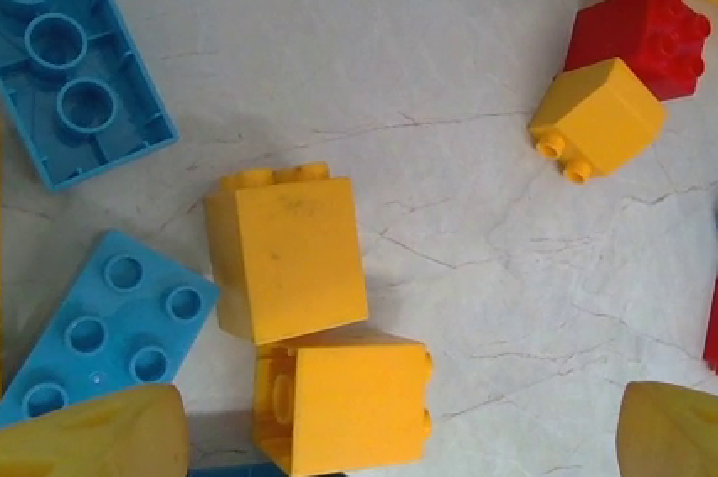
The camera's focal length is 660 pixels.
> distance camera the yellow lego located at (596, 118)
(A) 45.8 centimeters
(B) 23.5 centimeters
B
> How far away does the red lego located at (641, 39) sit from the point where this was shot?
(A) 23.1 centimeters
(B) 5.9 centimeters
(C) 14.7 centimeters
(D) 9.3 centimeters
A
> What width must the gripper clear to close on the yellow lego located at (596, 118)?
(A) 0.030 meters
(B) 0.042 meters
B
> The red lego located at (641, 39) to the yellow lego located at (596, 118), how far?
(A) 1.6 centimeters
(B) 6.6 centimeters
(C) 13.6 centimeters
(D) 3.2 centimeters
D
